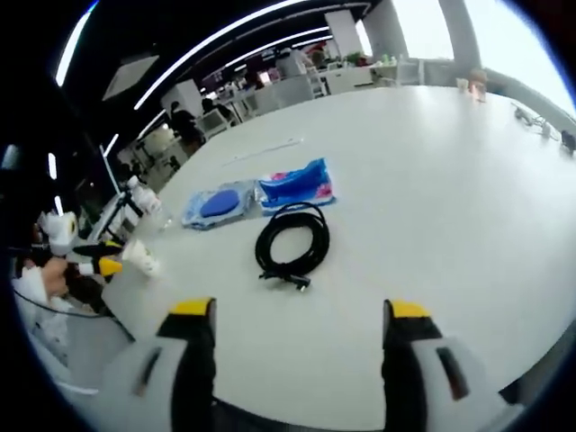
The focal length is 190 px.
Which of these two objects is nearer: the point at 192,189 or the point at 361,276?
the point at 361,276

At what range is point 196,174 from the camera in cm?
66.9

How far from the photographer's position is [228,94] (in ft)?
9.618

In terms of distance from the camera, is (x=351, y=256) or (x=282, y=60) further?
(x=282, y=60)

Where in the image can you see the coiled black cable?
(292, 244)

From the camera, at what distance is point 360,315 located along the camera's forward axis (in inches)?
6.42

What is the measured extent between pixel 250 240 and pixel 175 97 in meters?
6.368

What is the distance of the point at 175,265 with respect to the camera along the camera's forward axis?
1.048ft

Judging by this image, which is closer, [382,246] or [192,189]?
[382,246]

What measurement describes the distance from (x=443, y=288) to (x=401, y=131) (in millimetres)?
381

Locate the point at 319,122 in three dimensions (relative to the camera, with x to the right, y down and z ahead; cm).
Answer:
(7.8, -31.8, 56.8)

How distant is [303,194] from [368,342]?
24.6cm

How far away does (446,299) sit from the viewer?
0.436 feet

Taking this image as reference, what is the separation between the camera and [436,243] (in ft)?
0.585

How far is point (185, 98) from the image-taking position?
4117 millimetres

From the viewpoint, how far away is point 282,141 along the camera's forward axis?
0.547m

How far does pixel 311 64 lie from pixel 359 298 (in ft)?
9.691

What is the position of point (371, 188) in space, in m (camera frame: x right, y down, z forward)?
(0.118, -0.047, 0.280)
